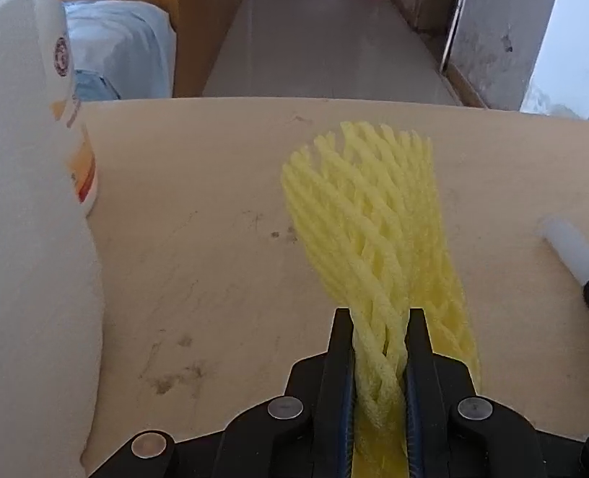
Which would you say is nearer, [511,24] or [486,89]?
[511,24]

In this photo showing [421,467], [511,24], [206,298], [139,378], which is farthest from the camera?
[511,24]

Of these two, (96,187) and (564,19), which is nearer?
(96,187)

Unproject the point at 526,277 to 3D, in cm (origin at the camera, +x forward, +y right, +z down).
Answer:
(23.9, 13.7, 2.5)

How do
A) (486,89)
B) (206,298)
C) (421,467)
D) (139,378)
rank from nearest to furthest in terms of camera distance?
(421,467), (139,378), (206,298), (486,89)

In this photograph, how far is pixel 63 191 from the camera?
0.485 ft

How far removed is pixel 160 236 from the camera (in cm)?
26.0

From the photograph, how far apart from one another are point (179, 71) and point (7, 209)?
4.879 feet

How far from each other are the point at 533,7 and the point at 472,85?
602 mm

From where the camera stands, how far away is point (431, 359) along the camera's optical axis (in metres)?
0.095

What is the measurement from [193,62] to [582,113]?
159.8 cm

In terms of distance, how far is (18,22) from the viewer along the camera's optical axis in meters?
0.099

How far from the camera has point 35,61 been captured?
0.114 meters

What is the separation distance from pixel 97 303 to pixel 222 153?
16.6 cm

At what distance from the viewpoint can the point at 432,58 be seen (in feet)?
7.737

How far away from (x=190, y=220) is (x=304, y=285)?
0.084 metres

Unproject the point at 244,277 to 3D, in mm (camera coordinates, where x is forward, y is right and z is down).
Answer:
(240, -27, 21)

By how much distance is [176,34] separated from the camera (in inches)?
53.61

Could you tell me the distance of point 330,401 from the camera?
86mm

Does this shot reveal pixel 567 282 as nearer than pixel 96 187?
Yes

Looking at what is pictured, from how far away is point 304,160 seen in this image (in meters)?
0.133

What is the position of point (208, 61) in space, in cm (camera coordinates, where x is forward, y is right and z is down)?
(200.5, -43.8, -84.0)

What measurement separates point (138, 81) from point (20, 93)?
3.920ft
